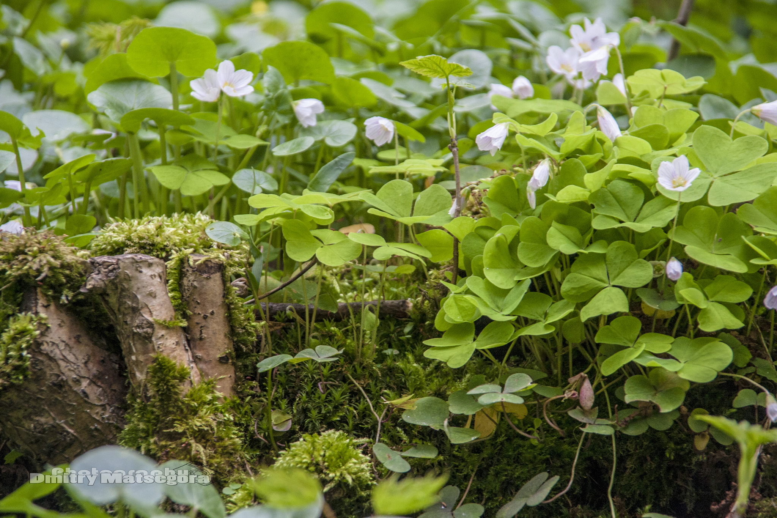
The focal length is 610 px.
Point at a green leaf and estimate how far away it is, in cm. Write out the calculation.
Position in the image: (170, 52)
Endpoints: (126, 51), (215, 53)
Span in pixels = √((215 - 126)² + (53 - 51)²) = 89 px
Actual span ≈ 4.9 cm
Depth = focal length · actual span / span in pixels = 610 · 4.9 / 89 = 33.6 cm
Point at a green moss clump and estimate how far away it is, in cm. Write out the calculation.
Position in the image: (183, 421)
Endpoints: (134, 393), (245, 460)
Span in pixels = √((245 - 134)² + (460 - 393)²) = 130 px
Actual span ≈ 5.5 cm
Depth = focal length · actual span / span in pixels = 610 · 5.5 / 130 = 25.8 cm
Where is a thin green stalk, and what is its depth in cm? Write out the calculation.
Position in the image: (22, 185)
Endpoints: (12, 137), (28, 225)
Span in pixels = √((28 - 12)² + (225 - 137)²) = 89 px
Actual span ≈ 5.0 cm
Depth = focal length · actual span / span in pixels = 610 · 5.0 / 89 = 34.3 cm
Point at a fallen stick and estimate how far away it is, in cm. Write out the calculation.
Position in the image: (342, 309)
Endpoints: (255, 310), (412, 307)
Span in pixels = √((412 - 255)² + (310 - 307)²) = 157 px
Actual span ≈ 8.3 cm
Depth = focal length · actual span / span in pixels = 610 · 8.3 / 157 = 32.2 cm
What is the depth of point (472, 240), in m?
0.282
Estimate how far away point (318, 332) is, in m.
0.311
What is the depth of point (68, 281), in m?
0.266
